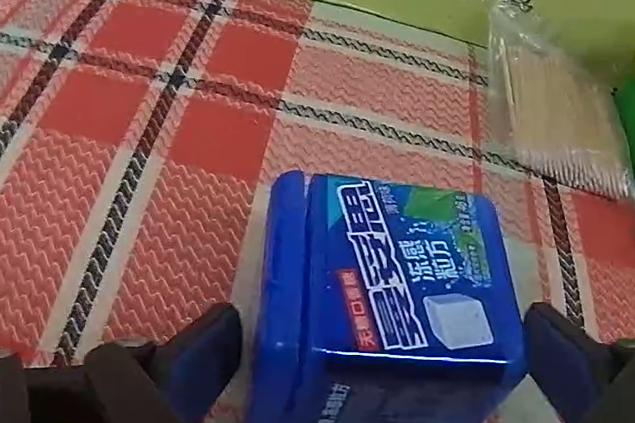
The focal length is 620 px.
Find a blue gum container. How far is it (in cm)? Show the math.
Pixel: (388, 322)
Opposite edges: (260, 306), (521, 333)
Size in pixels = √((521 − 260)² + (333 − 306)²) = 262 px
Real size ≈ 5.2 cm
Distance from the camera = focal length × real size / size in pixels = 620 × 5.2 / 262 = 12.3 cm
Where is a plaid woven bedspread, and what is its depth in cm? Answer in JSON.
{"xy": [22, 93], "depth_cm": 20.0}
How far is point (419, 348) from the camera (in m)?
0.111
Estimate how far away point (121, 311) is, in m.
0.159
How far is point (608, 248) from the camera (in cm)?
22.8
